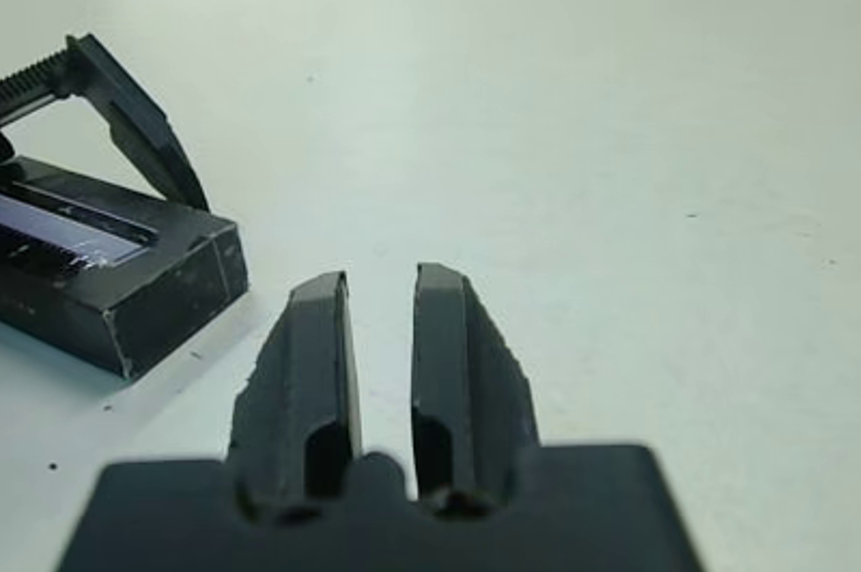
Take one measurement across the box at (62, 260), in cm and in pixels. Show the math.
Actual size ≈ 6.0 cm
Opposite edges: (29, 335), (98, 182)
Size in pixels = √((98 − 29)² + (335 − 182)²) = 168 px
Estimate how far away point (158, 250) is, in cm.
19.8
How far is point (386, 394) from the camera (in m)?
0.180
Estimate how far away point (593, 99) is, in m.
0.345
